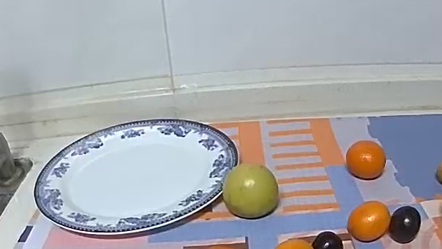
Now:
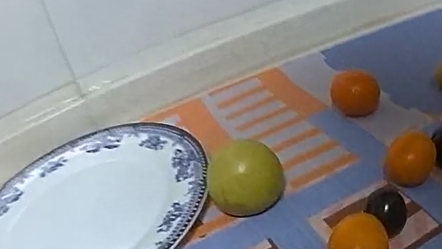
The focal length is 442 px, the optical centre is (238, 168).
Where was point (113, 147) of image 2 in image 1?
[180, 136]
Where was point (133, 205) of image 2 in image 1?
[173, 182]
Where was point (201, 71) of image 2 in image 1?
[269, 102]
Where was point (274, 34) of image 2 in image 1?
[338, 91]
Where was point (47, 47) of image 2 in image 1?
[158, 44]
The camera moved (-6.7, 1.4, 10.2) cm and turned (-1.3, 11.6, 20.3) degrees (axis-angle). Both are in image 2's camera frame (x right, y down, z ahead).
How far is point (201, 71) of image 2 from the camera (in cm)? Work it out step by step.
In image 1: (269, 102)
Lens distortion: small
Corrected for the turn = (269, 102) rotated by (1.3, -11.6, -20.3) degrees = (154, 100)
Disparity in x = 154 - 201 = -47 px
Pixels from centre = 154 - 238 = -84 px
Depth = (focal length * move right - pixels from centre * move ahead) / disparity = (442 * (-6.7) - (-84) * 10.2) / (-47) = (-2961.4 - (-856.8)) / (-47) = -2104.6 / (-47) = 44.8 cm
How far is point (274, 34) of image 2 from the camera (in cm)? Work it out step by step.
In image 1: (338, 91)
Lens distortion: too large to triangulate
Depth ≈ 46.4 cm
